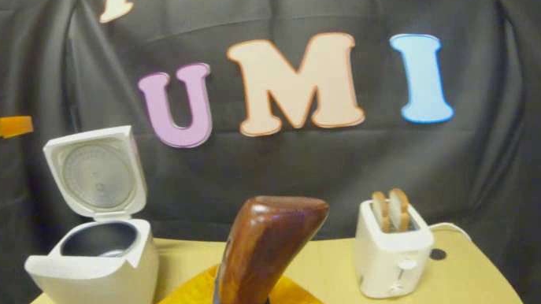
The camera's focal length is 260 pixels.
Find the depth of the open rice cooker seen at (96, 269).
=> The open rice cooker seen at (96, 269) sits about 0.282 metres away.
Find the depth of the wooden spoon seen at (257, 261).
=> The wooden spoon seen at (257, 261) sits about 0.076 metres away.
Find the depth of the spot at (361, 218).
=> The spot at (361, 218) sits about 0.544 metres away.
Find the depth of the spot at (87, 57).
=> The spot at (87, 57) sits about 0.647 metres away.
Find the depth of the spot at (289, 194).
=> The spot at (289, 194) sits about 0.756 metres away.
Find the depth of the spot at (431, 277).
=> The spot at (431, 277) sits about 0.418 metres away.
